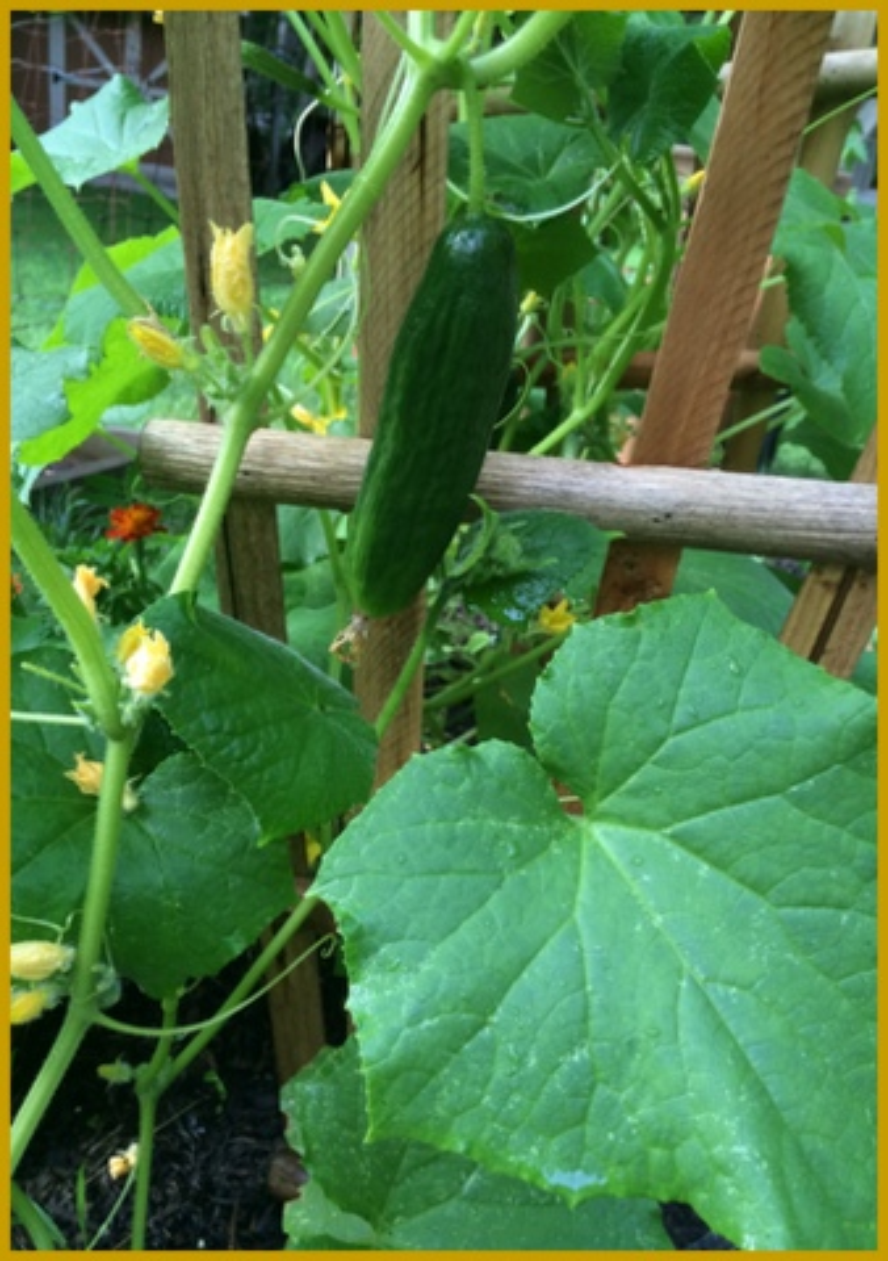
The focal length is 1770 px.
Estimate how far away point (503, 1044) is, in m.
0.64
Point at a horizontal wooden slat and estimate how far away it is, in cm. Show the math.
Pixel: (555, 489)
Endpoints: (140, 447), (870, 526)
Size in pixels = √((870 - 140)² + (526 - 447)²) = 734 px
Real size ≈ 34.5 cm
Distance = focal length · real size / size in pixels = 1770 · 34.5 / 734 = 83.2 cm
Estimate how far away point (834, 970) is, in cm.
66.6
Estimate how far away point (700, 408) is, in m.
0.87
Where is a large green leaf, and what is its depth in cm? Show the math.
Pixel: (637, 933)
Endpoints: (626, 618), (647, 1196)
Size in pixels = √((647 - 626)² + (1196 - 618)²) = 578 px
Real size ≈ 21.5 cm
Distance = focal length · real size / size in pixels = 1770 · 21.5 / 578 = 65.8 cm
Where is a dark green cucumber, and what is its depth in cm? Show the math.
Pixel: (437, 416)
Endpoints: (374, 616), (489, 221)
Size in pixels = √((489 - 374)² + (616 - 221)²) = 411 px
Real size ≈ 17.5 cm
Distance = focal length · real size / size in pixels = 1770 · 17.5 / 411 = 75.4 cm
